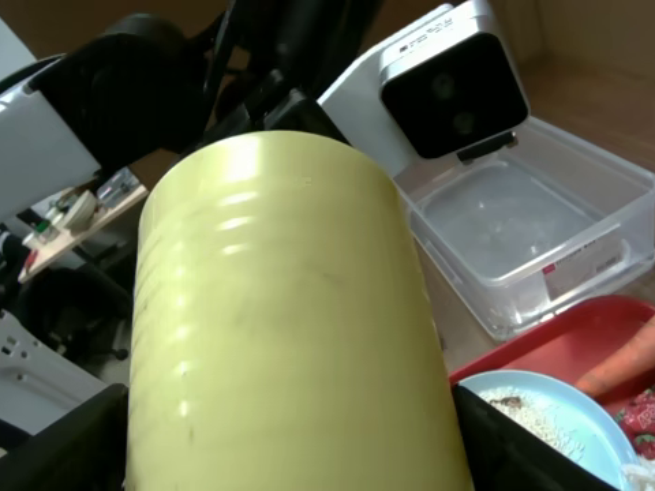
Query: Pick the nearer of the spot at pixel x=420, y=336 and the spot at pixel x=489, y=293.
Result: The spot at pixel x=420, y=336
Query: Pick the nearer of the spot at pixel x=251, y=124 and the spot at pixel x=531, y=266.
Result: The spot at pixel x=251, y=124
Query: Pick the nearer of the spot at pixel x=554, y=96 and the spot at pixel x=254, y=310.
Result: The spot at pixel x=254, y=310
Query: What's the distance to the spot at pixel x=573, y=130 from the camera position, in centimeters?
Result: 67.9 centimeters
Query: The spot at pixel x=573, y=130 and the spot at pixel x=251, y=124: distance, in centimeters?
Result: 65.4 centimeters
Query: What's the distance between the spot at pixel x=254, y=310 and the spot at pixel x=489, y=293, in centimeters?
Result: 42.2 centimeters
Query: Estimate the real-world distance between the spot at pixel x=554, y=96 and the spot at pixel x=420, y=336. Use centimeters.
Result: 80.0 centimeters
